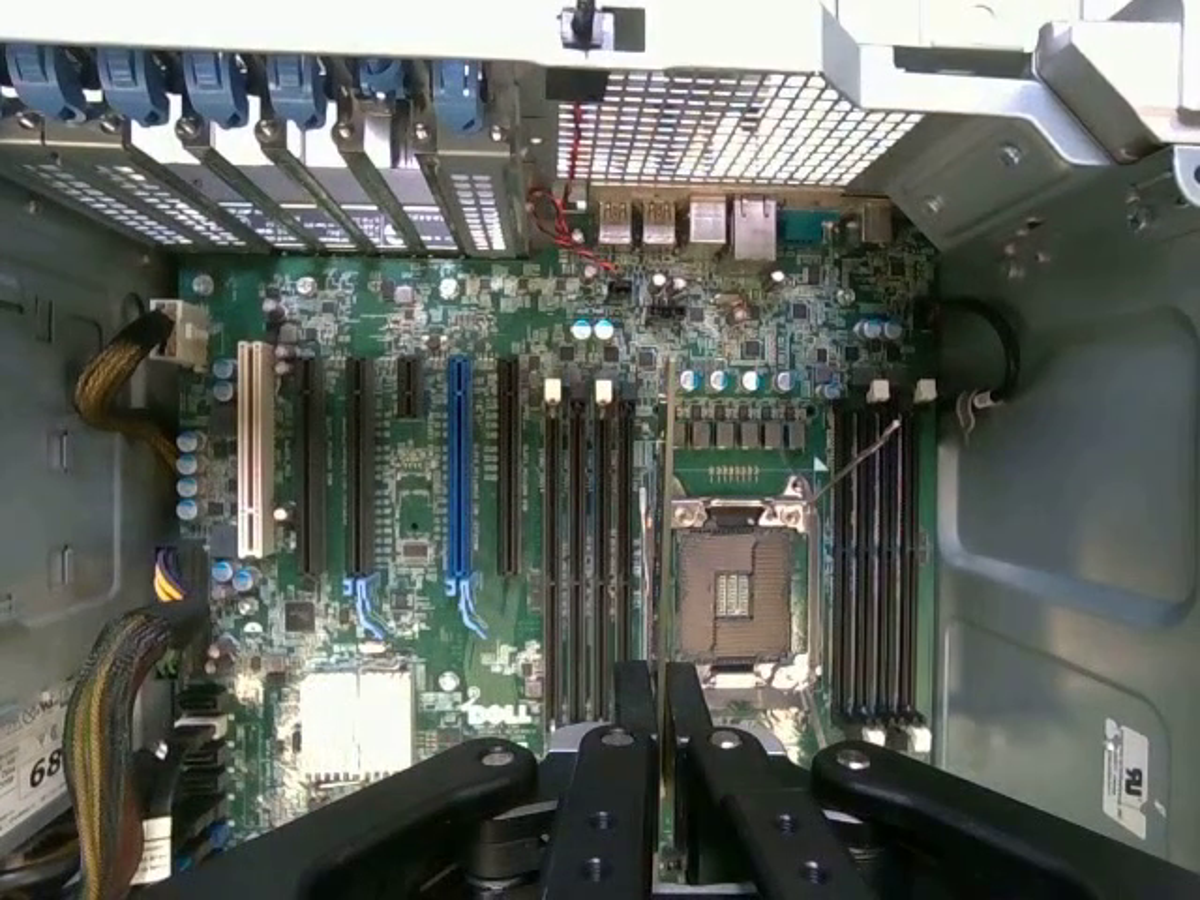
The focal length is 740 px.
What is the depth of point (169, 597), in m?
0.266
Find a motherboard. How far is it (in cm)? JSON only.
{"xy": [477, 482], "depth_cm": 31.0}
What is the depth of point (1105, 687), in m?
0.224
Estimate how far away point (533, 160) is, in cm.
24.8
